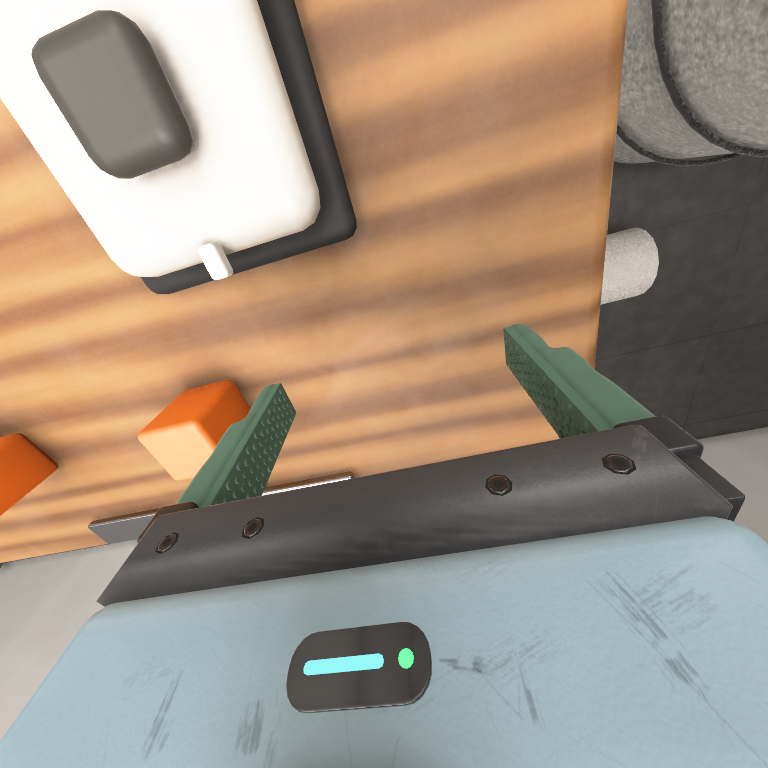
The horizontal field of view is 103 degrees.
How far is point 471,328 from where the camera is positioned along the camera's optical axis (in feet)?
0.62

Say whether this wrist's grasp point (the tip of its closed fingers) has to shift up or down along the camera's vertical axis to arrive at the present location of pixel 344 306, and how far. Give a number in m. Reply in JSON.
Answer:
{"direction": "up", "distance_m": 0.041}

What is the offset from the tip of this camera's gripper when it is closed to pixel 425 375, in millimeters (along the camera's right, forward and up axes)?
(24, 53, 0)

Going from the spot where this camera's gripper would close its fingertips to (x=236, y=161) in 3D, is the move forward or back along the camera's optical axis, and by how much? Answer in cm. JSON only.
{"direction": "back", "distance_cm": 3.9}

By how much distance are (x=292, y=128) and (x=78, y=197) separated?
8.9 cm

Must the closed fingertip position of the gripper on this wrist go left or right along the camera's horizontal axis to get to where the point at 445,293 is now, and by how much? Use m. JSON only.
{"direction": "right", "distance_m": 0.032}

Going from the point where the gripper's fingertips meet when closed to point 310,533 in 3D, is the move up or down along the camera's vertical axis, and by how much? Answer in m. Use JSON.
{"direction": "down", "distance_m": 0.034}

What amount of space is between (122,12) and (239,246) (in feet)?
0.23

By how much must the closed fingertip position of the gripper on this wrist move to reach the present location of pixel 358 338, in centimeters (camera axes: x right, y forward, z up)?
(-2.0, 4.0, 2.3)

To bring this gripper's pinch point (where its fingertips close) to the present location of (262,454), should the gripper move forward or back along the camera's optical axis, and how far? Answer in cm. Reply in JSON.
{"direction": "back", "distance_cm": 2.9}

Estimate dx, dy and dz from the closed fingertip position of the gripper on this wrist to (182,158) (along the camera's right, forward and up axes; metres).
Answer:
(-0.074, -0.046, 0.074)

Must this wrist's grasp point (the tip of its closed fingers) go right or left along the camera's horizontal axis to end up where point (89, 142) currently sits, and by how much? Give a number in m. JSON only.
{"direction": "left", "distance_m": 0.098}

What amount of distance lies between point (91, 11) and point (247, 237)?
0.233 ft

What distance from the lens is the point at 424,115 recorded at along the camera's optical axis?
13.7 centimetres

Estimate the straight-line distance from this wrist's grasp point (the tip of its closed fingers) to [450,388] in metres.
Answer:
0.07

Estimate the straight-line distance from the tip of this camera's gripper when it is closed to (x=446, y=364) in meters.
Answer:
0.06

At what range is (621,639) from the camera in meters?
0.04

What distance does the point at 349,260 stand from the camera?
0.17 meters

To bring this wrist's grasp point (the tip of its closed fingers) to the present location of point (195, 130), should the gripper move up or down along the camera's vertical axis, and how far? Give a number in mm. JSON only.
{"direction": "up", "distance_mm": 85}

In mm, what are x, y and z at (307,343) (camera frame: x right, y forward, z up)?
(-49, 194, 26)
